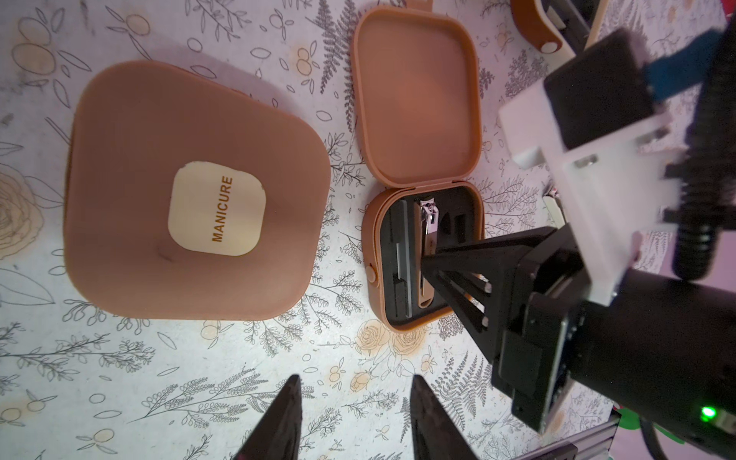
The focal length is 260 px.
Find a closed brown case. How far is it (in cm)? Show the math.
Position in the image: (190, 190)
Endpoints: (179, 318), (211, 81)
Apparent span = sqrt((211 - 179)**2 + (318 - 81)**2) = 239 px
Physical span ~ 10.3 cm
Depth = focal length * physical span / apparent span = 260 * 10.3 / 239 = 11.2 cm
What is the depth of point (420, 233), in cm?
19.5
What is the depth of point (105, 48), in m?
0.114
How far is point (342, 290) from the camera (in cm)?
19.0
